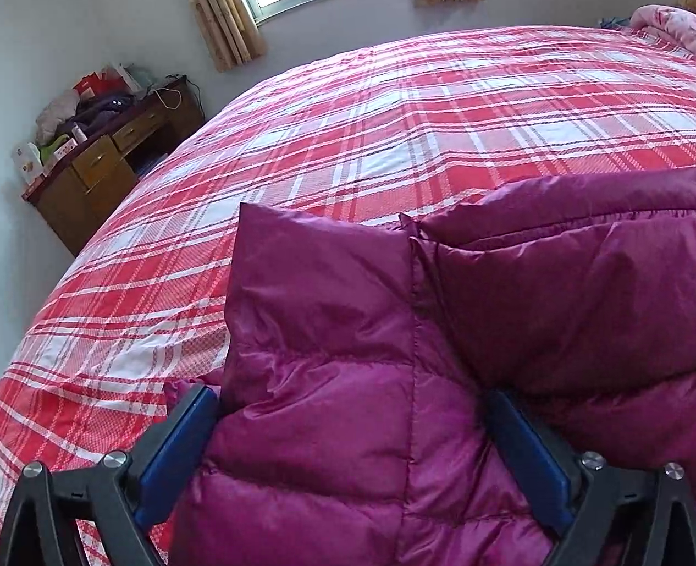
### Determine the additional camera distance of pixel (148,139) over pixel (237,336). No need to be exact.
about 1612 mm

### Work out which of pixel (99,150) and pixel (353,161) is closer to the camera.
pixel (353,161)

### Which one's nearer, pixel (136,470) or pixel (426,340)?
pixel (136,470)

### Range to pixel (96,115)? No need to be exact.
about 1278 mm

